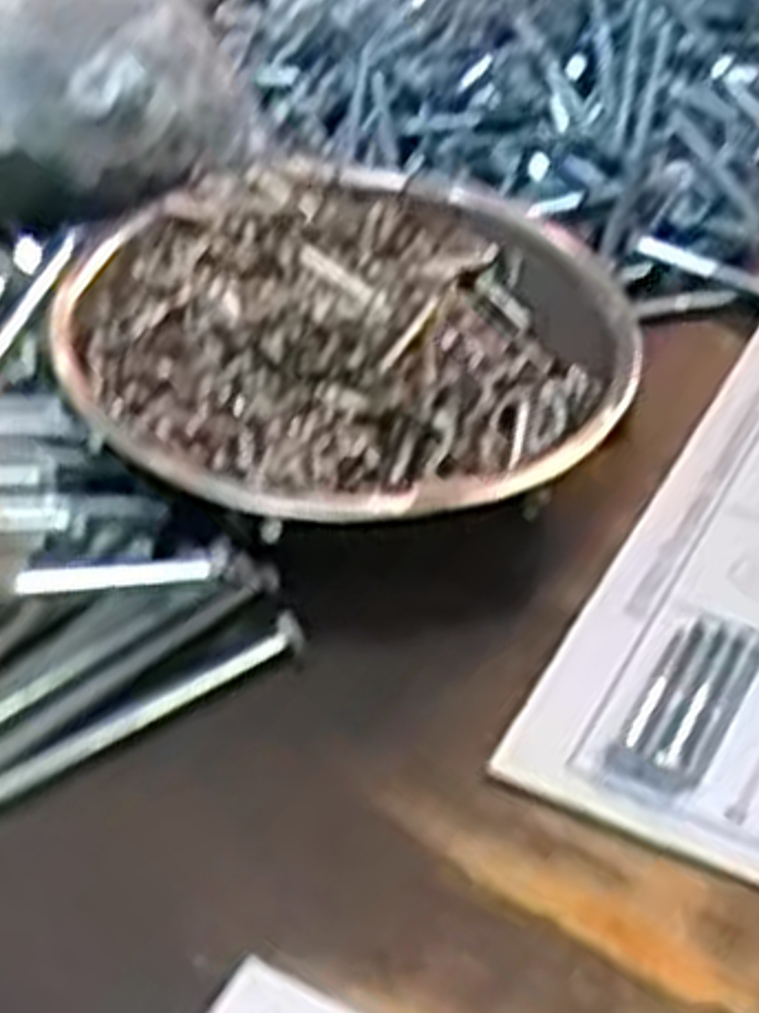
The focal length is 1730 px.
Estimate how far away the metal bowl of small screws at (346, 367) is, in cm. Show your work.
Edge pixels: (48, 311), (633, 400)
Real size ≈ 24.3 cm
Size in the image = √((633 − 48)² + (400 − 311)²) = 592 px
Distance = focal length × real size / size in the image = 1730 × 24.3 / 592 = 71.0 cm
